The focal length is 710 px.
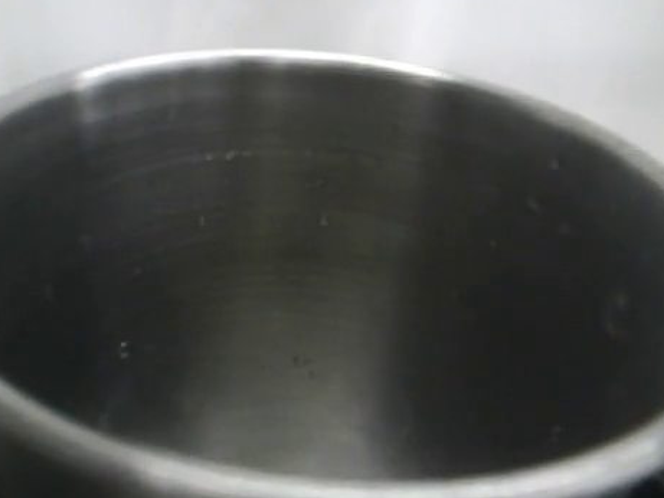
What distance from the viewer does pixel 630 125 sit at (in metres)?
0.279

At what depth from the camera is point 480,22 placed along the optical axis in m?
0.241

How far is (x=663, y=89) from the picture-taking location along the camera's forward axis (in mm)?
273

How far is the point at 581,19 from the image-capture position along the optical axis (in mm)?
246

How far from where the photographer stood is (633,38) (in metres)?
0.257

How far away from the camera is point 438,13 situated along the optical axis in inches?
9.33
